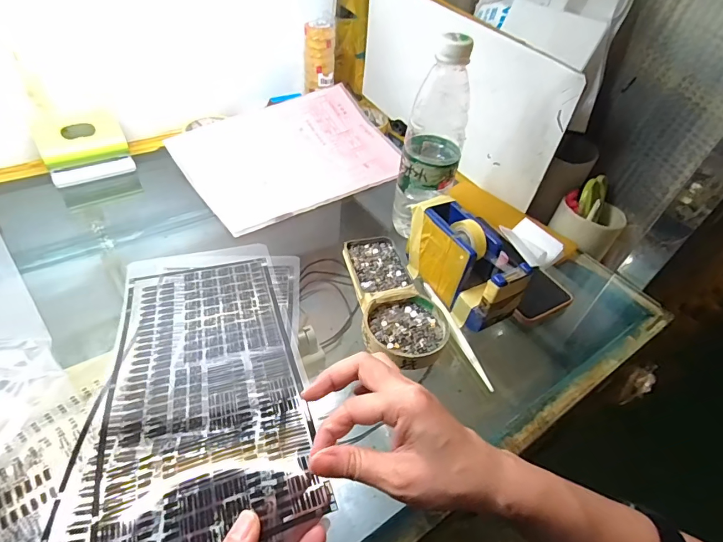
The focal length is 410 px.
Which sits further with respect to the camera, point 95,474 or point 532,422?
point 532,422

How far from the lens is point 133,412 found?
29.6cm

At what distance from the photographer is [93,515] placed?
0.806ft

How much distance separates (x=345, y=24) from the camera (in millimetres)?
738

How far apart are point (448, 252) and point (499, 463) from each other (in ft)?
0.688

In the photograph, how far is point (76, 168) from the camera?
54.4 centimetres

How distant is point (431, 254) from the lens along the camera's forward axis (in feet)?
1.445

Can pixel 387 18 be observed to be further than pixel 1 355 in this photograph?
Yes

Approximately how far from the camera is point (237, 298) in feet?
1.376

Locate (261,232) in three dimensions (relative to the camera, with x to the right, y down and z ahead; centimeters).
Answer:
(-23.3, -9.0, 95.6)

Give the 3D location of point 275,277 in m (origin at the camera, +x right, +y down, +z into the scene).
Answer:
(-0.095, 0.007, 0.448)

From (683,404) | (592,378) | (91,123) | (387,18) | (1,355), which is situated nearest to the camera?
(1,355)

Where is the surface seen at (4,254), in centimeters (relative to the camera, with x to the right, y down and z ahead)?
(-38.5, -1.8, 44.1)

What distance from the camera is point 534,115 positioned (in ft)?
1.663

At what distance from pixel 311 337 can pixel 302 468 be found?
10.94 inches

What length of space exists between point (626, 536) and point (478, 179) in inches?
18.77

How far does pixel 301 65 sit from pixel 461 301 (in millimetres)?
509

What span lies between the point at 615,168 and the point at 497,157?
0.531 ft

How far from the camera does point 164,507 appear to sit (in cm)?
24.8

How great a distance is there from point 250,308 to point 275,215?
0.532 ft

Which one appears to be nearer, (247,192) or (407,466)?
(407,466)

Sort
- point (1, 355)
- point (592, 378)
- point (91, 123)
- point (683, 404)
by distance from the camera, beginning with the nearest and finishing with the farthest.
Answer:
point (1, 355) < point (592, 378) < point (91, 123) < point (683, 404)

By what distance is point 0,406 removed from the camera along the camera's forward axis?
12.68 inches
